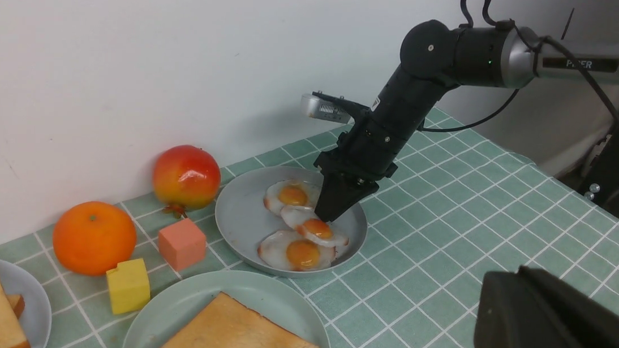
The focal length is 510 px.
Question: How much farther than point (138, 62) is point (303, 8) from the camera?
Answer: 10.6 cm

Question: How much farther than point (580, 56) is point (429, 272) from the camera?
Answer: 20.7 cm

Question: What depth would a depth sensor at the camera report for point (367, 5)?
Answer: 70.1 cm

